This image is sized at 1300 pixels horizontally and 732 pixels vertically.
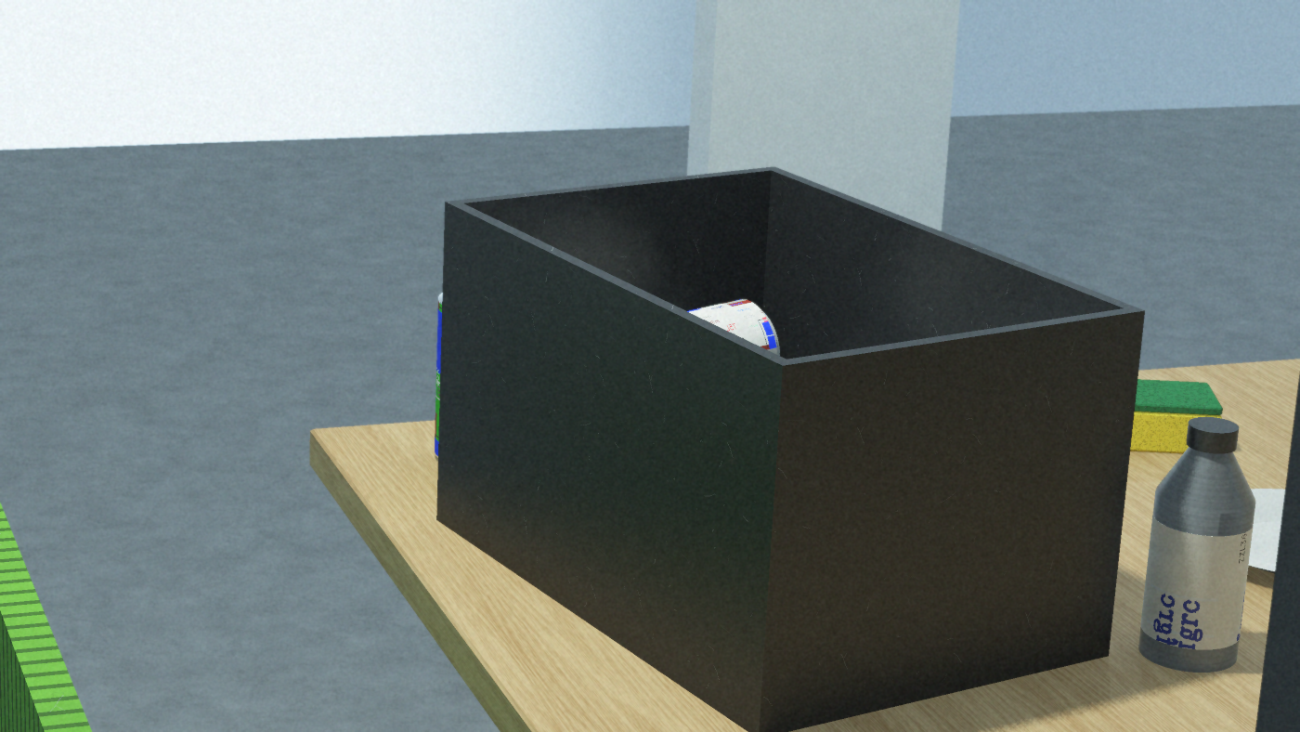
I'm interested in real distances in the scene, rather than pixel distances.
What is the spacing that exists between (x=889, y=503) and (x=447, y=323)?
0.38 meters

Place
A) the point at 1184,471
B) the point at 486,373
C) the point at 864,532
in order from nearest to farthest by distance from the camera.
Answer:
1. the point at 864,532
2. the point at 1184,471
3. the point at 486,373

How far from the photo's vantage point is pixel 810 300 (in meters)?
1.91

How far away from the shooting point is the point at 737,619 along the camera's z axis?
1.57 m

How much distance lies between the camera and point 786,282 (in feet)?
6.33

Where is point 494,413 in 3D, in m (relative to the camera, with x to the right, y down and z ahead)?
(-0.099, 0.031, 1.780)

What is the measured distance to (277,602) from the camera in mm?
3837

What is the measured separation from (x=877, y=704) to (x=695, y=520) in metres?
0.15

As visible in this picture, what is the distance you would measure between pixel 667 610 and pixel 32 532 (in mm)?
2576

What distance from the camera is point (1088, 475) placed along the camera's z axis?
5.407 ft

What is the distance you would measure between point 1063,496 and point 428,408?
3083mm

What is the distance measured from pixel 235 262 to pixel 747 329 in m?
3.74

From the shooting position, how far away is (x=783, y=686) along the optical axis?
1564 mm

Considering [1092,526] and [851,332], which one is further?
[851,332]

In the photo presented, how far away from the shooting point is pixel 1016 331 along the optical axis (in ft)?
5.20

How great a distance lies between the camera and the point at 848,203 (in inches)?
73.04

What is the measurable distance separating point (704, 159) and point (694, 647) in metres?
2.23

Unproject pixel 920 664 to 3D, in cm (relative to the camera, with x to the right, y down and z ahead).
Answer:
(15.7, 17.3, 161.7)

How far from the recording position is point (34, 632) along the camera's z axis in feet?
4.37

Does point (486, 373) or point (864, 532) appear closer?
point (864, 532)

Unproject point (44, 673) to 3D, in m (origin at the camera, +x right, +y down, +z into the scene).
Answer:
(-0.279, 0.142, 1.285)

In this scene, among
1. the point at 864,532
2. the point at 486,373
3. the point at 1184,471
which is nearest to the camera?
the point at 864,532

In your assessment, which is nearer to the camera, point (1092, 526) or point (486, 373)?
point (1092, 526)
